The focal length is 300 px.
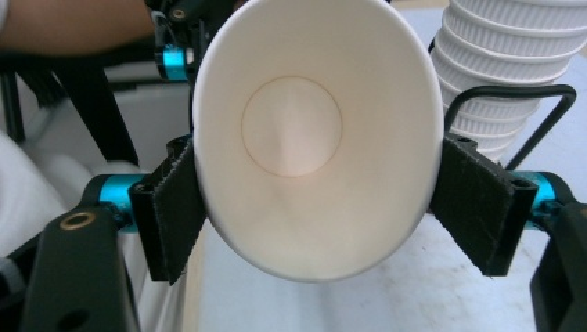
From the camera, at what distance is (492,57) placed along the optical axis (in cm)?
16.7

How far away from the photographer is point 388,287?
0.746ft

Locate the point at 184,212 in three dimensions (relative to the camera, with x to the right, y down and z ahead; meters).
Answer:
(-0.030, 0.013, 0.084)

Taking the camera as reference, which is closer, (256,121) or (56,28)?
(256,121)

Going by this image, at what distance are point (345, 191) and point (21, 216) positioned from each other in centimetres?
24.2

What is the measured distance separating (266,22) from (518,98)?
16.9 centimetres

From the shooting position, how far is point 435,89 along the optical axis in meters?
0.09

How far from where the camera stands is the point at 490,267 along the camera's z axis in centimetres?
7.6

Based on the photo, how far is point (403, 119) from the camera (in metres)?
0.10

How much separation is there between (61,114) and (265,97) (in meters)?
1.60

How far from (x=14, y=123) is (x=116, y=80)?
17.73 inches

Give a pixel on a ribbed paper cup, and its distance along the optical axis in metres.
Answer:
[500, 69], 0.170 metres

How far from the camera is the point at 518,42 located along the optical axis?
0.16 metres

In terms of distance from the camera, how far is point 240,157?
5.19 inches

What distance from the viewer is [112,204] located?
0.08 m

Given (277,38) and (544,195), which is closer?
(544,195)

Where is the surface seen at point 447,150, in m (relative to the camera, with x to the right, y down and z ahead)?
(0.049, -0.005, 0.095)

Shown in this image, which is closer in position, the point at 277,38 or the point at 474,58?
the point at 277,38
